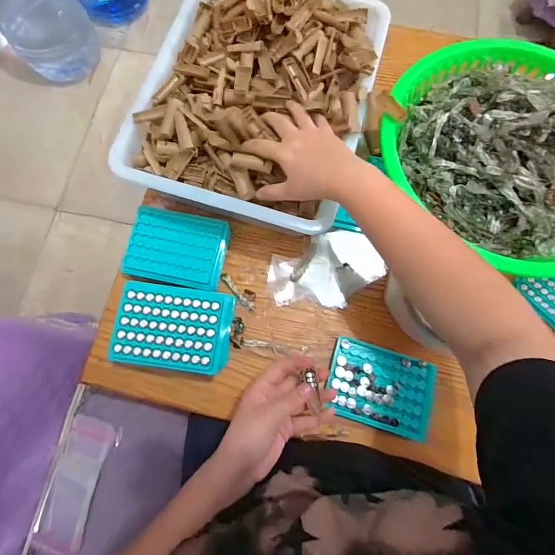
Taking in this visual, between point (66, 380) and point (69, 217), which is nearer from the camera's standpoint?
point (66, 380)

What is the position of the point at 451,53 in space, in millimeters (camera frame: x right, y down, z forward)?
(242, -313, 501)

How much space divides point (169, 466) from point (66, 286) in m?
0.74

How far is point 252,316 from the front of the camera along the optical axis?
529 mm

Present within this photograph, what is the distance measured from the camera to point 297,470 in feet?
1.47

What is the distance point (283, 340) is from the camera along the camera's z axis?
52.8 centimetres

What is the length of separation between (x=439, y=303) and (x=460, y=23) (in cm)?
139.1

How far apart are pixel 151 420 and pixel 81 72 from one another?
1.15 metres

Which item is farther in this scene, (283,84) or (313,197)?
(283,84)

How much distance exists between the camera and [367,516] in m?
0.31

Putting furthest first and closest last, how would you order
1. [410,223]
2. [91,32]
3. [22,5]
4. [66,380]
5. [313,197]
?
[91,32], [22,5], [66,380], [313,197], [410,223]

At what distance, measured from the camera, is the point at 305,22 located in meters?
0.48

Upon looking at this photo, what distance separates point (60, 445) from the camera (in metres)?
0.58

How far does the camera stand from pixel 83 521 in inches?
21.74

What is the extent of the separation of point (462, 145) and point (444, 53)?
0.13 metres

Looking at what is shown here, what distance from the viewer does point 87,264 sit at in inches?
44.94

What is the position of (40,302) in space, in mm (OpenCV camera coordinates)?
(-667, 65, 1071)

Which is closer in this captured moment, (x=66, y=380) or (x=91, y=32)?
(x=66, y=380)

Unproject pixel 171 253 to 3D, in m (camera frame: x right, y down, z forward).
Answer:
(-0.144, -0.035, 0.514)

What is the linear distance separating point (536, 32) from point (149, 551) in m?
1.70

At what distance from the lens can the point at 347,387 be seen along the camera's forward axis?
1.657 ft

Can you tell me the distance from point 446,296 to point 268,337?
0.806ft

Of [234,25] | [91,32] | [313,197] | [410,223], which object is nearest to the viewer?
[410,223]
